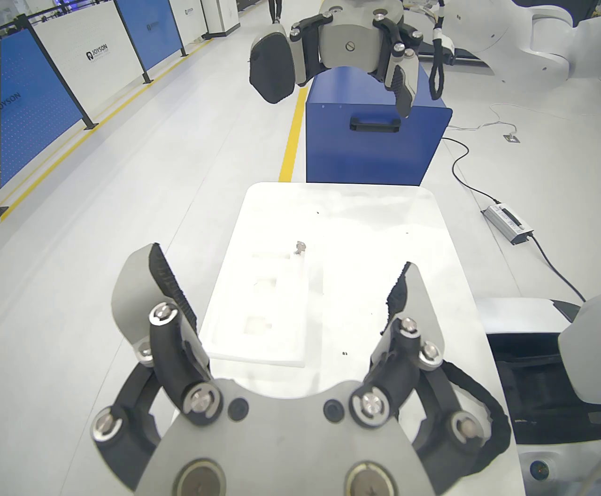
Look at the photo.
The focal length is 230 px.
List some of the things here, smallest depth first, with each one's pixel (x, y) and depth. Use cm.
- small metal part: [365, 478]; 4.3 cm
- small metal part: [202, 477]; 4.4 cm
- small metal part: [465, 426]; 5.5 cm
- small metal part: [430, 358]; 7.4 cm
- blue cabinet: [355, 133]; 67.4 cm
- silver power adapter: [504, 218]; 128.0 cm
- white partition panel: [91, 47]; 242.2 cm
- blue partition panel: [151, 26]; 324.6 cm
- white partition panel: [189, 16]; 408.7 cm

